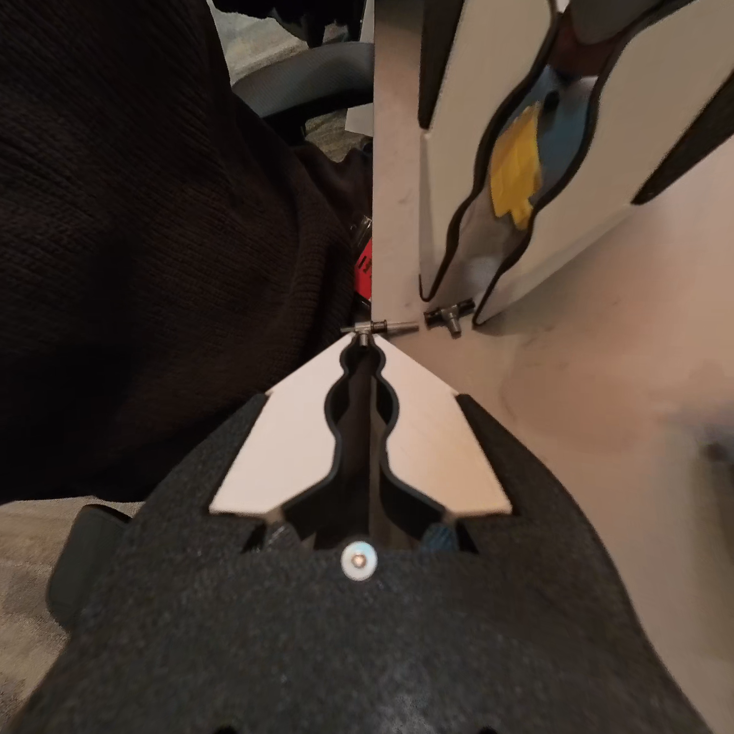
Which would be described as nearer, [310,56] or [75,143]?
[75,143]

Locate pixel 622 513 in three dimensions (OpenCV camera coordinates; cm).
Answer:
(9.2, 5.3, 11.0)

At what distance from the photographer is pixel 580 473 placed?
0.386 feet

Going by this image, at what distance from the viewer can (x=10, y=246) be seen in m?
0.132

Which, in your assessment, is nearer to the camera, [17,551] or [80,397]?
[80,397]

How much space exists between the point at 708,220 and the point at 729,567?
0.132 metres

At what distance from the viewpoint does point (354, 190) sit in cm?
31.5

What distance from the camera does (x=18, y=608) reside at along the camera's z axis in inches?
46.39

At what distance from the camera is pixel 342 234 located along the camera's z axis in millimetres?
266

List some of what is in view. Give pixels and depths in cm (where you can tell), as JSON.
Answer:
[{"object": "red tag", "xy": [363, 266]}, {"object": "connector", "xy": [449, 314], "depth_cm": 14.7}]

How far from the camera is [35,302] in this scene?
0.139 m

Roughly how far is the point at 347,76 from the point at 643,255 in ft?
1.175

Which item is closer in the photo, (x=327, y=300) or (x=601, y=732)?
(x=601, y=732)

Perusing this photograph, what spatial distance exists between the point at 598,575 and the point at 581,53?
167 millimetres

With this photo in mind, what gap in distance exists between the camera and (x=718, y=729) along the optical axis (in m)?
0.090

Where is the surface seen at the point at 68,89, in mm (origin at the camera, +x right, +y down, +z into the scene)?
(-144, -134, 149)

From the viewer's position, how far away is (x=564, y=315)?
0.136m

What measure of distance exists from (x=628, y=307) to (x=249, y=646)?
16.5cm
